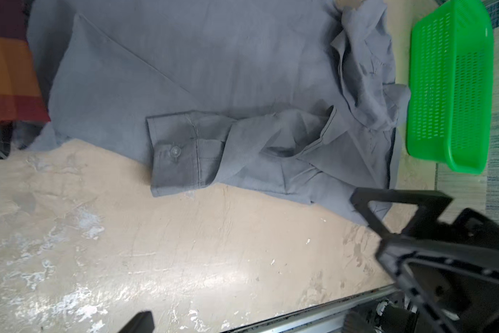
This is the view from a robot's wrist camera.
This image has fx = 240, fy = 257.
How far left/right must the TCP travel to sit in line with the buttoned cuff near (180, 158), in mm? 73 millimetres to the left
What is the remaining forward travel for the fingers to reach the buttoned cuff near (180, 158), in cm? 20.6 centimetres
